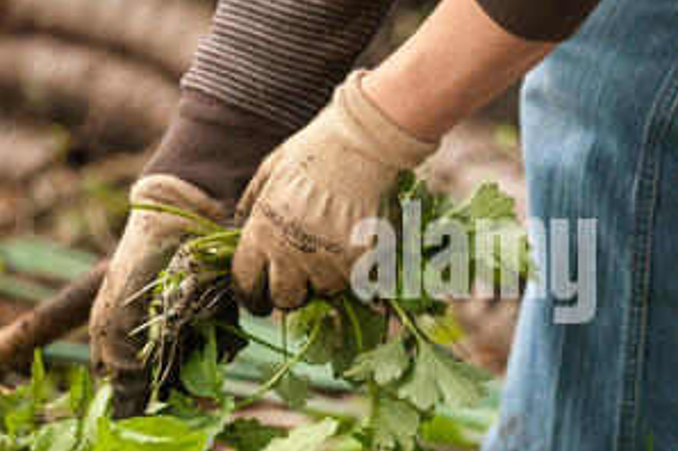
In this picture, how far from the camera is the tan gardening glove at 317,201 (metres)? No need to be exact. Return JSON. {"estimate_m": 1.16}
